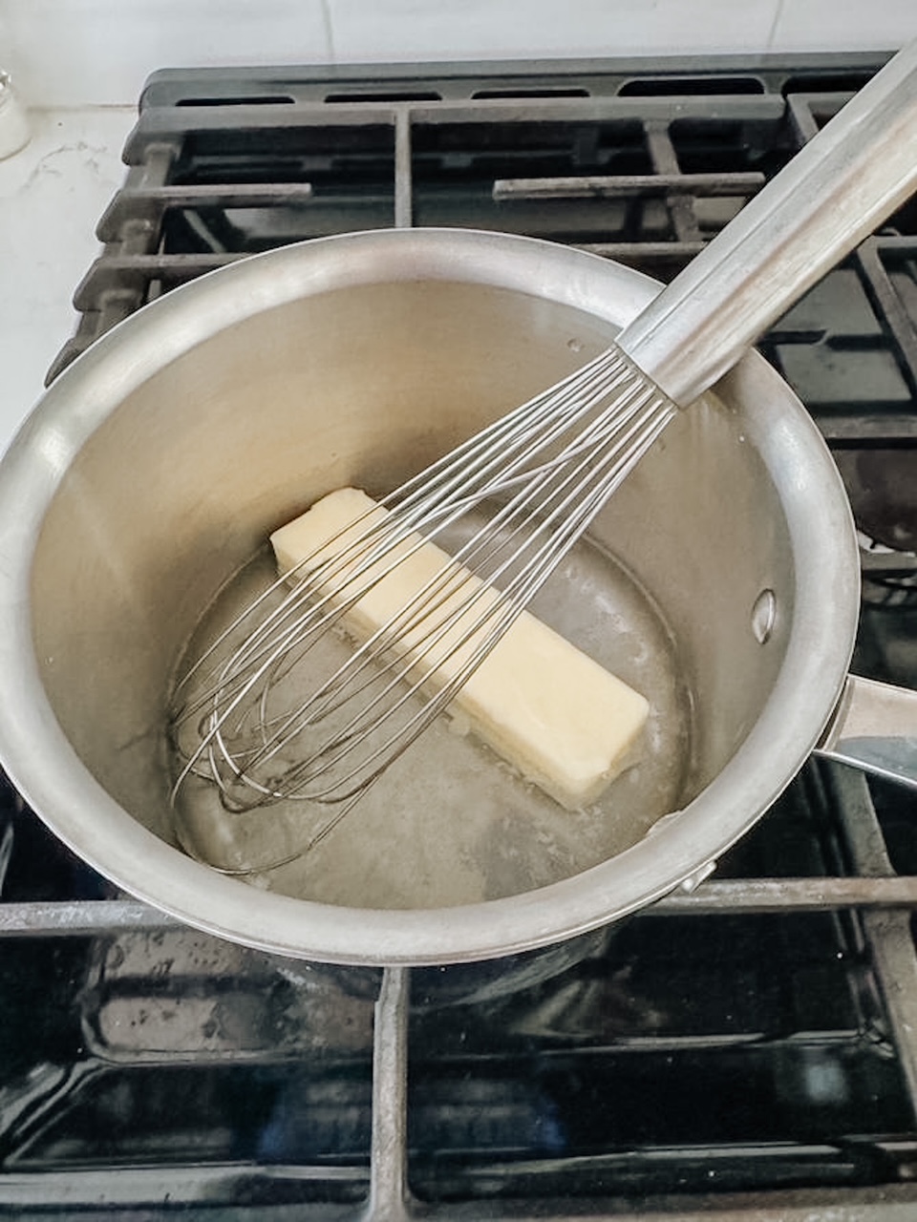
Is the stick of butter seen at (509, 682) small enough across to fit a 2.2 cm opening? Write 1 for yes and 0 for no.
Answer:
0
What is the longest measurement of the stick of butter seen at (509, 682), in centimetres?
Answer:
about 11.2 cm
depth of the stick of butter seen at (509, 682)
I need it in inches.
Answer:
about 16.9 in
